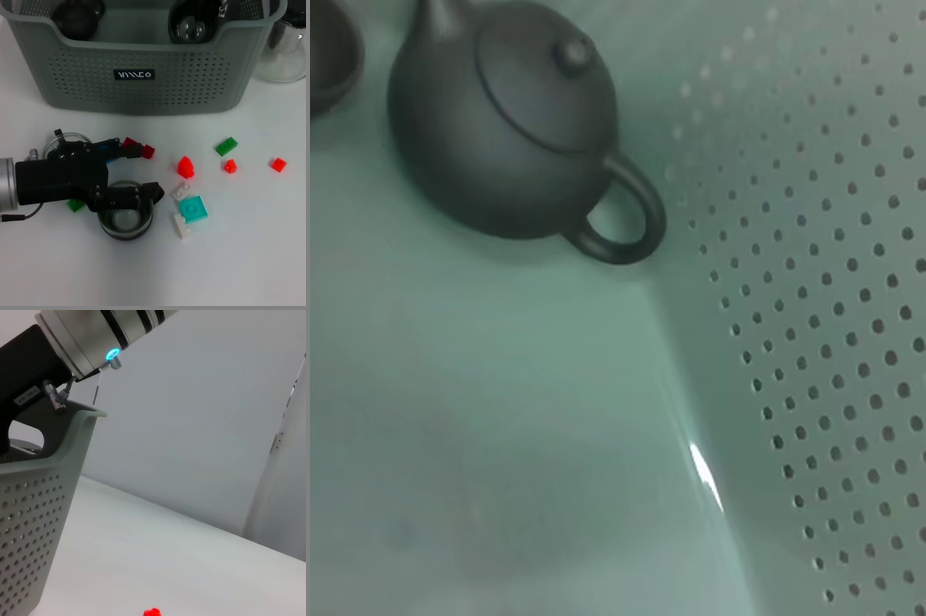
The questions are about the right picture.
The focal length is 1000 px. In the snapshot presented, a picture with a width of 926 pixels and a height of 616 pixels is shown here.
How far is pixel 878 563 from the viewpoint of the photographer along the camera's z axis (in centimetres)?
31.0

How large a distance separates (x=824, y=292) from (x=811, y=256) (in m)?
0.012

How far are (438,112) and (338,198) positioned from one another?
0.137 ft

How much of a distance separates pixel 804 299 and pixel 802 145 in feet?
0.158

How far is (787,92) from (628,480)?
0.136 m

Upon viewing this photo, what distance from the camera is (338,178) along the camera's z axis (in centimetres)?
31.6

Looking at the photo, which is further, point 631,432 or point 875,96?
point 631,432

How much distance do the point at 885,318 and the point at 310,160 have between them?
0.182 meters

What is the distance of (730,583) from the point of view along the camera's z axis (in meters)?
0.345

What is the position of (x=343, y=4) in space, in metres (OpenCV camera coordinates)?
(-0.088, -0.097, 0.322)

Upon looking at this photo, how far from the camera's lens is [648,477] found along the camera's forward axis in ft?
1.131

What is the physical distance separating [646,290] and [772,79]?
92 mm

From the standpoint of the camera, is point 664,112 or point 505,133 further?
point 664,112

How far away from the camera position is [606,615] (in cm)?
31.3

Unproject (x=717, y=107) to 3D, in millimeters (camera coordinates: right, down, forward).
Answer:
(33, -67, 344)

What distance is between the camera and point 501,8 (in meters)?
0.331

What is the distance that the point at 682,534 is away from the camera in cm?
34.3

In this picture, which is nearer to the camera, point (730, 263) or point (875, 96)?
point (875, 96)

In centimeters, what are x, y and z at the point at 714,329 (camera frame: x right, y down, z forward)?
(3.4, 0.8, 35.5)

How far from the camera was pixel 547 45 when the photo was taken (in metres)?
0.320

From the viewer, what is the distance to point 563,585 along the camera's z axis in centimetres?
30.8
